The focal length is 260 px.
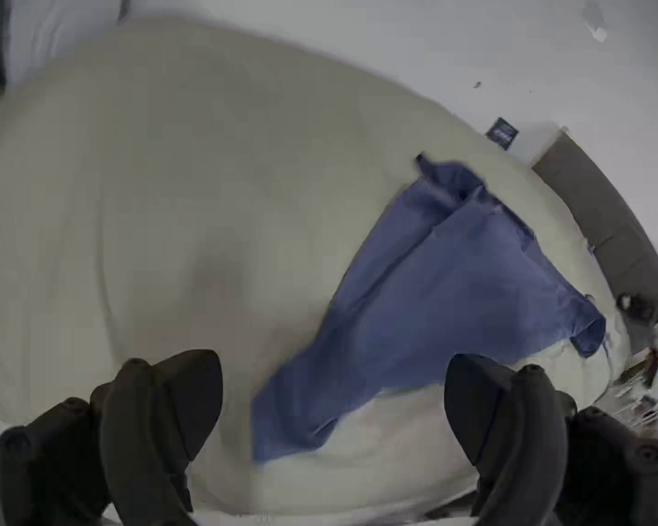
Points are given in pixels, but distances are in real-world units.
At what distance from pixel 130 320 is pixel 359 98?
68.3cm

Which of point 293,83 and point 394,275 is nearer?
point 394,275

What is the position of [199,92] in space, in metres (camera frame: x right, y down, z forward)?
(-0.233, -0.295, 0.350)

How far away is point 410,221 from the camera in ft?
1.127

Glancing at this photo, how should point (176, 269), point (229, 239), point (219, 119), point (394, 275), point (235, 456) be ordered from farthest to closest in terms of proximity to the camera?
1. point (219, 119)
2. point (394, 275)
3. point (229, 239)
4. point (176, 269)
5. point (235, 456)

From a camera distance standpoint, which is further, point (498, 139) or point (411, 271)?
point (498, 139)

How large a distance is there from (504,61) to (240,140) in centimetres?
121.9

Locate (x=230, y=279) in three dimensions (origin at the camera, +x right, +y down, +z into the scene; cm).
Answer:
(-8.8, 1.5, 22.1)

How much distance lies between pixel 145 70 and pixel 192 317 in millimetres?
532

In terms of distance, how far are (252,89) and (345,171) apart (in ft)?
0.881

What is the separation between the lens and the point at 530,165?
110.4cm

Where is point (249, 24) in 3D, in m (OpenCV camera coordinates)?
(-0.321, -0.905, 0.673)

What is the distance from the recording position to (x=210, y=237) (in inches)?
9.13

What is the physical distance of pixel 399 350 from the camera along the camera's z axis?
0.239 meters

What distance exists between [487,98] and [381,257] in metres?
1.179

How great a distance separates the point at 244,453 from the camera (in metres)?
0.155

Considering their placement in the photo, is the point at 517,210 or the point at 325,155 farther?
the point at 517,210

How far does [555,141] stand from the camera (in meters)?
0.924

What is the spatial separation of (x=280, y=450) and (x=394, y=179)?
0.393 meters

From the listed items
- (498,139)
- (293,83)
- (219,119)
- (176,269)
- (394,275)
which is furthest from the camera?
(498,139)

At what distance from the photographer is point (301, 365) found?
0.204 meters

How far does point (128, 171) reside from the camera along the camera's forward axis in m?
0.228

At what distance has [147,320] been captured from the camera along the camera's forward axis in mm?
177
